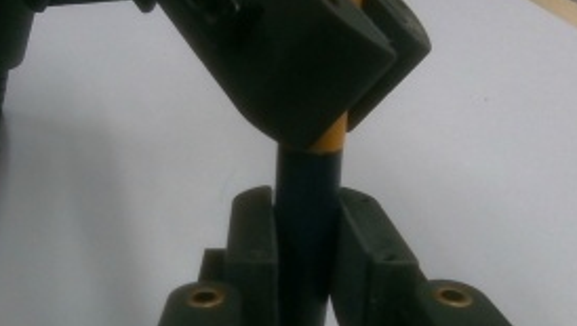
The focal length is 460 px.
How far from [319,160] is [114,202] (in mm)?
199

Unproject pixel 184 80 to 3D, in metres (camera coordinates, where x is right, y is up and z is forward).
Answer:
(-0.078, 0.061, 0.343)

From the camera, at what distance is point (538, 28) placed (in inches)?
17.50

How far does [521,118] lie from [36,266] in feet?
1.052

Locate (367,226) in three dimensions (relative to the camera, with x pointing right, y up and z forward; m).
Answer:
(0.014, -0.011, 0.081)

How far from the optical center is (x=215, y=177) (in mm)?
268

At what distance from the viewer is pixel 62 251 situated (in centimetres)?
22.0

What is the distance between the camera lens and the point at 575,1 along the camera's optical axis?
7.527ft

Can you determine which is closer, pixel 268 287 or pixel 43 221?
pixel 268 287

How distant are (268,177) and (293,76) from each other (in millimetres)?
208

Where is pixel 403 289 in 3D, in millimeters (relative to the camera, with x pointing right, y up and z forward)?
(18, -20, 72)

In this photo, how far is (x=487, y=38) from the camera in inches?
16.71

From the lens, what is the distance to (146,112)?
311 mm

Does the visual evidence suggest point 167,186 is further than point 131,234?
Yes

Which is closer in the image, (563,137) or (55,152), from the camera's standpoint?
(55,152)

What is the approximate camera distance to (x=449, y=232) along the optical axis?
0.817ft

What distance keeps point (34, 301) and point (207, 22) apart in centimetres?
18.7

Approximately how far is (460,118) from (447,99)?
0.023 metres

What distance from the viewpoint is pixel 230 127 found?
306 mm

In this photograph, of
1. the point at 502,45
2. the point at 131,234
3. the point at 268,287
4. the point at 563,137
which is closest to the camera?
the point at 268,287

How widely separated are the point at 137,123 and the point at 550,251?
0.254 m

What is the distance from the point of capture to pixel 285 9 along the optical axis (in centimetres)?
6.3

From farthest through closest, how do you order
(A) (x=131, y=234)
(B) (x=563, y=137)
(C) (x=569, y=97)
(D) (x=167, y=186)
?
(C) (x=569, y=97)
(B) (x=563, y=137)
(D) (x=167, y=186)
(A) (x=131, y=234)
